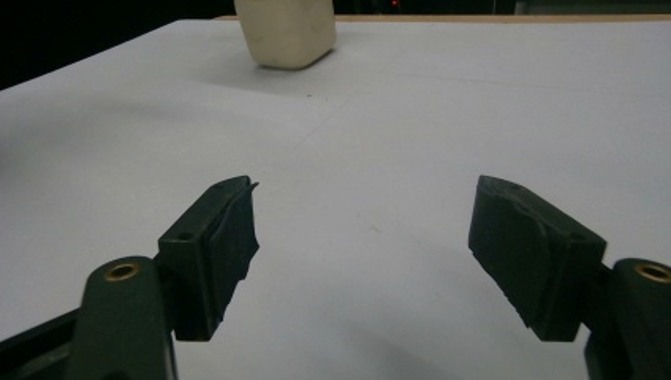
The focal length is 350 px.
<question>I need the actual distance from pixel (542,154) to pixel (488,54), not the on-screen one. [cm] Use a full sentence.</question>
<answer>distance from pixel (542,154) to pixel (488,54) is roughly 15.7 centimeters</answer>
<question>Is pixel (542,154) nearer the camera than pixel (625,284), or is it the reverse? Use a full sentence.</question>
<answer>Comparing pixel (542,154) and pixel (625,284), the smaller distance from the camera belongs to pixel (625,284).</answer>
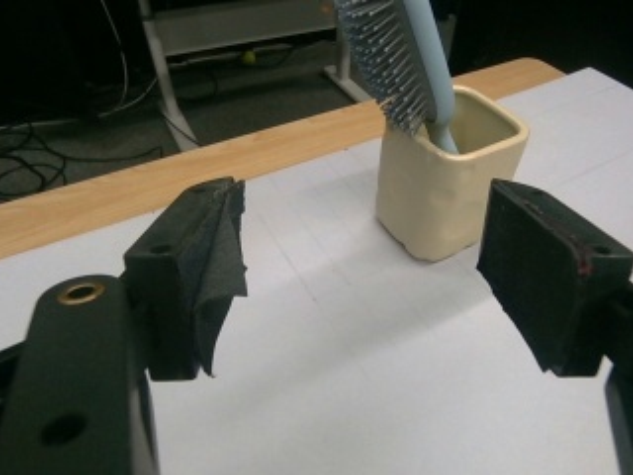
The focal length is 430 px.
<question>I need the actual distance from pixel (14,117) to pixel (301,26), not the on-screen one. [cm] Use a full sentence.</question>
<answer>distance from pixel (14,117) to pixel (301,26) is roughly 109.3 centimeters</answer>
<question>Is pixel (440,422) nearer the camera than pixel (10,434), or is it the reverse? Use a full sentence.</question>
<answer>Comparing pixel (440,422) and pixel (10,434), the smaller distance from the camera belongs to pixel (10,434).</answer>
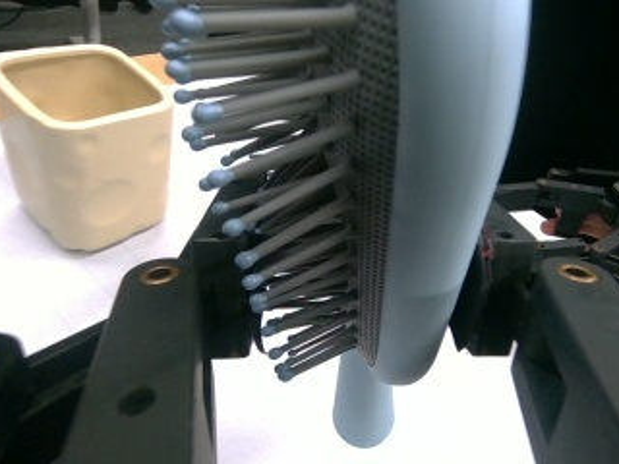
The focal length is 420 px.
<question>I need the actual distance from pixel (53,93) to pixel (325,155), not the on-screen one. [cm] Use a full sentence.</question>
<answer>distance from pixel (53,93) to pixel (325,155) is roughly 27.3 centimeters</answer>
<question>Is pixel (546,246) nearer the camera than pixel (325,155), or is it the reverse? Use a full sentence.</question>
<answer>Comparing pixel (546,246) and pixel (325,155), the smaller distance from the camera belongs to pixel (325,155).</answer>
